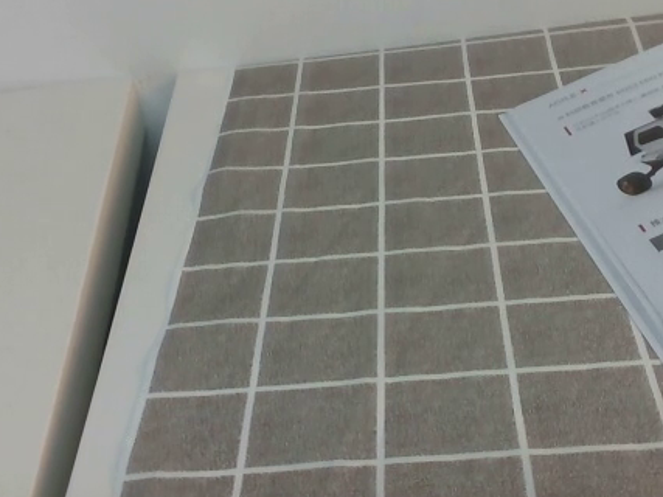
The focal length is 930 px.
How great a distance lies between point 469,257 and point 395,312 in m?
0.048

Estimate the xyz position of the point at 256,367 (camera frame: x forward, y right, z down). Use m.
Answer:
(0.385, -0.031, 0.049)

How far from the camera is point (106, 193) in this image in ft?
1.695

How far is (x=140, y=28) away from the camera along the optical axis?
1.958 ft

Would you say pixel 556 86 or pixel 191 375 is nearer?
pixel 191 375

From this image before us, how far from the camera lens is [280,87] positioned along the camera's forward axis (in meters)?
0.587

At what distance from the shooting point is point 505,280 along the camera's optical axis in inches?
15.85

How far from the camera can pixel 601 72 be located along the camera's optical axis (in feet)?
1.765

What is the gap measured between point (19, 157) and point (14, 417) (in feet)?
0.718

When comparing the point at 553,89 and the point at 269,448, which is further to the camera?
the point at 553,89

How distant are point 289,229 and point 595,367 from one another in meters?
0.173

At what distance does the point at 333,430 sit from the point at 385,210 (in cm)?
14.5

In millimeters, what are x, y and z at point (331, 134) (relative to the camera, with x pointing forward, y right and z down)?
(530, 0, -64)

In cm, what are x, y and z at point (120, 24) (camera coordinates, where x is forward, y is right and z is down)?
(59.5, -12.8, -13.6)

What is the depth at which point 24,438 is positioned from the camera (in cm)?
37.6

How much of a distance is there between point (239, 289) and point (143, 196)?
0.146 meters

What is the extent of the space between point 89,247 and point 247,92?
0.536 feet

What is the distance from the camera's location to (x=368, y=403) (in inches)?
14.08

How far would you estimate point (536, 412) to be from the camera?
339 mm

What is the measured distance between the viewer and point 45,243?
1.593ft

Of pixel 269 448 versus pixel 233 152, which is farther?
pixel 233 152
